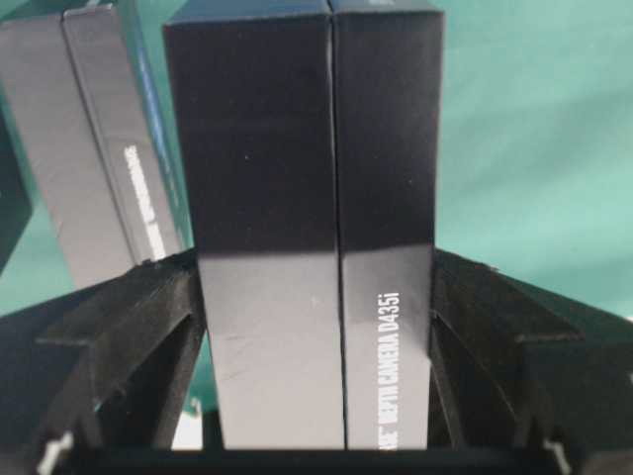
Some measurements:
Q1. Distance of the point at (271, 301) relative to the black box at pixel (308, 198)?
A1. Best guess: 0.026 m.

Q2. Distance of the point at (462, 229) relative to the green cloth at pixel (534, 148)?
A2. Best guess: 0.073 m.

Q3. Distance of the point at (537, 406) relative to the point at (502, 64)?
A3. Best guess: 0.345 m.

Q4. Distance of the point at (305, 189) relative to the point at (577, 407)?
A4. Best guess: 0.063 m.

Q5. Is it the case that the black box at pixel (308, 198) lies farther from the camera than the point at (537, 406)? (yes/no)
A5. yes

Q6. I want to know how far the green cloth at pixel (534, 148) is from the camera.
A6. The green cloth at pixel (534, 148) sits about 0.429 m away.

